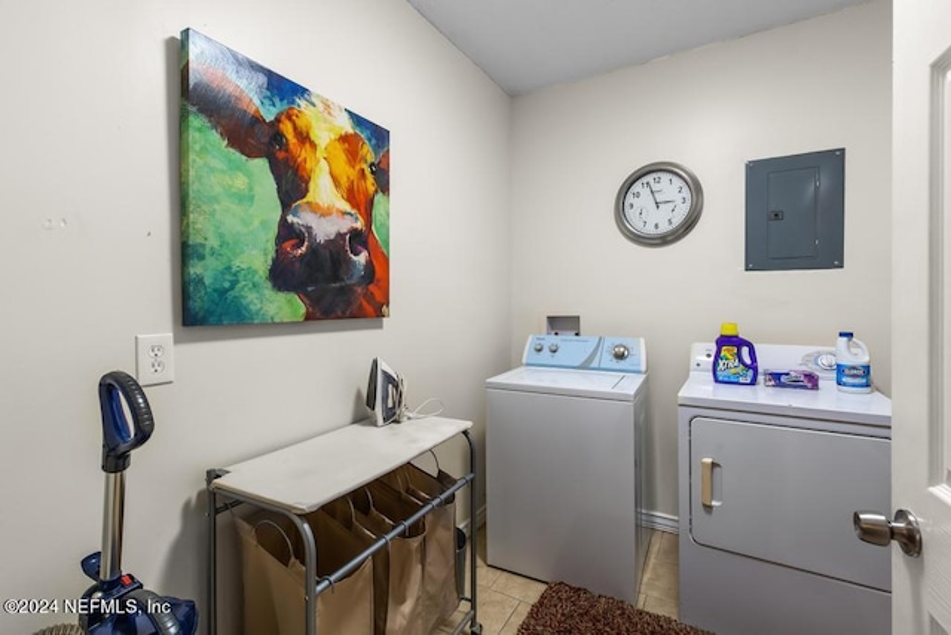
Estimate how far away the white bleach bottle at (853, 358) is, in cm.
178.3
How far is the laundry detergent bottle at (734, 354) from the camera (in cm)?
197.5
